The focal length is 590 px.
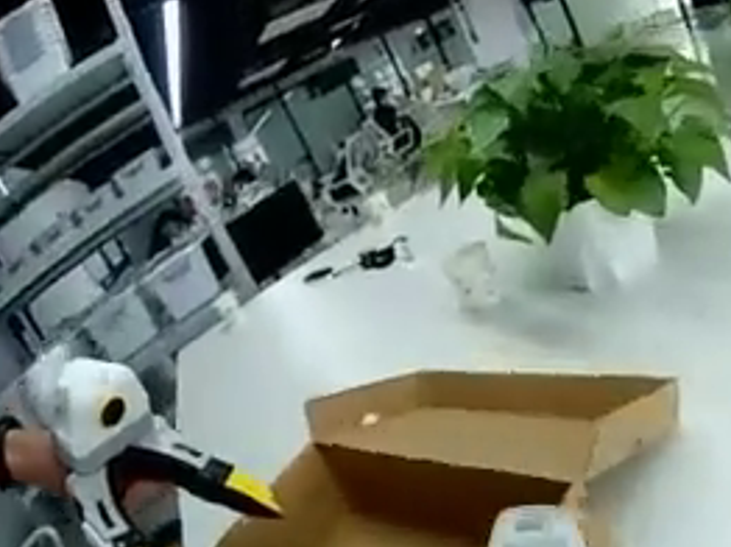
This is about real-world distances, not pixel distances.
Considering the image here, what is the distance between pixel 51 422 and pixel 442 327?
0.588 metres

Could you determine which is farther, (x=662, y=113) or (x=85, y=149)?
(x=85, y=149)

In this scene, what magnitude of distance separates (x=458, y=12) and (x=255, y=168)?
2649 millimetres

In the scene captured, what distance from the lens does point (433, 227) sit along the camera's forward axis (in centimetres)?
140.9

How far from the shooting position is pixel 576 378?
47.8 centimetres

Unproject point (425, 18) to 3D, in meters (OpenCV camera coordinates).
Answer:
(0.485, -2.727, 5.892)

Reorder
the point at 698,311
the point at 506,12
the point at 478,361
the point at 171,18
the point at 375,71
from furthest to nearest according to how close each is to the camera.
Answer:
the point at 375,71, the point at 506,12, the point at 171,18, the point at 478,361, the point at 698,311

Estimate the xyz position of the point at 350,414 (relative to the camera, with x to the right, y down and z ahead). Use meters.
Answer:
(-0.018, 0.136, 0.569)

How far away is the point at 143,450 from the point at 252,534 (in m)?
0.135

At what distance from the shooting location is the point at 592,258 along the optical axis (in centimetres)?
67.1

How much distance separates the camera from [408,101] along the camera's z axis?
239.98 inches

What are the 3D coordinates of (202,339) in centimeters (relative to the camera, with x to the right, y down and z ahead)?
(-47.0, 17.1, 162.9)

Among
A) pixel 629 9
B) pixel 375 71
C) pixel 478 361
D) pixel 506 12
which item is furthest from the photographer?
pixel 375 71

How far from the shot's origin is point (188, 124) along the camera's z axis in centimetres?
590.9

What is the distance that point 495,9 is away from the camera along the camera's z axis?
5.597 metres

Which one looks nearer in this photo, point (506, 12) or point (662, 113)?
point (662, 113)

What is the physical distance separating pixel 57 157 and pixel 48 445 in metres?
3.192

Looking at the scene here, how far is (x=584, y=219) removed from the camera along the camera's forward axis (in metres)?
0.646

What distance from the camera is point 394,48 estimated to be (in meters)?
5.994

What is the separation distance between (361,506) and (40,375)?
0.320 metres

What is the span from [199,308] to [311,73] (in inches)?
167.18

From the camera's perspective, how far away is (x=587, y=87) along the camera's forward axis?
58.6 cm
